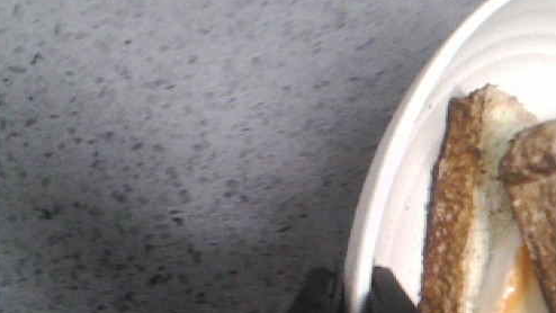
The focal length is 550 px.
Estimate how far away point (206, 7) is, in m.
0.173
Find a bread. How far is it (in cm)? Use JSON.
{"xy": [468, 212], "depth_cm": 16.1}
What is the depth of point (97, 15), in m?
0.154
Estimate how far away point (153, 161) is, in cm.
15.8
